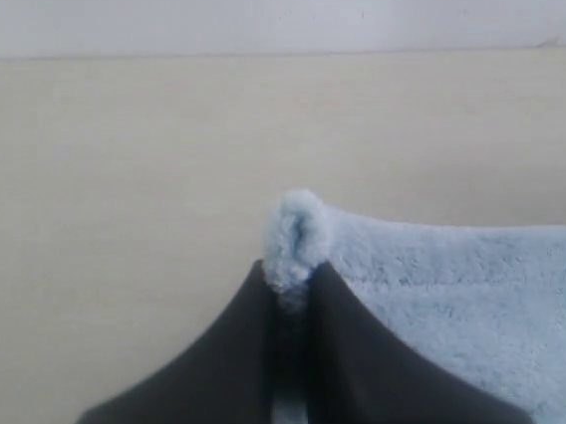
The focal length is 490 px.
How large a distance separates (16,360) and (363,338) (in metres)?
0.335

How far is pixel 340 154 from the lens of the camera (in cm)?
45.9

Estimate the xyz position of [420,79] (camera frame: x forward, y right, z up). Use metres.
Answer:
(0.532, 0.151, 0.146)

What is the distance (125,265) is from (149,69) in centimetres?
26.4

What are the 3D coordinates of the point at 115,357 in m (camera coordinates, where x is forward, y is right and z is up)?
(0.342, -0.113, -0.098)

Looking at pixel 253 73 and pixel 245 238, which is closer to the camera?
pixel 245 238

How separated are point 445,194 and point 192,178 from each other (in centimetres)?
22.5

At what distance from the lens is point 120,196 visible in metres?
0.431

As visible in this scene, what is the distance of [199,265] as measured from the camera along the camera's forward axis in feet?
1.262

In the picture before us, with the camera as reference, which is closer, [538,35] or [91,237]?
[91,237]

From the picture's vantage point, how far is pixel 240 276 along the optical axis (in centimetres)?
37.8

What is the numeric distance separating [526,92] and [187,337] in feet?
1.382

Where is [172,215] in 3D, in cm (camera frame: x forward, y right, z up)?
(41.6, -9.3, -0.3)

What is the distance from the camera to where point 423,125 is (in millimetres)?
483

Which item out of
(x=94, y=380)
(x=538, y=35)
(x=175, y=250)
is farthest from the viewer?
(x=538, y=35)

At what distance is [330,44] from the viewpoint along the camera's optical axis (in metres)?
0.544

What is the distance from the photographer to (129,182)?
1.445 feet

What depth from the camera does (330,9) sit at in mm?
510

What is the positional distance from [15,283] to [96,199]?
9.0cm

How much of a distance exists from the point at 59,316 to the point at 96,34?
32.1 cm

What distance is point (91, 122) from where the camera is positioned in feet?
1.622

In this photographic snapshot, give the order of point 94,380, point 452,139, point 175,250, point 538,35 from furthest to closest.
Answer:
point 538,35, point 452,139, point 175,250, point 94,380

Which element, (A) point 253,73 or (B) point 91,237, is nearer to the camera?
(B) point 91,237
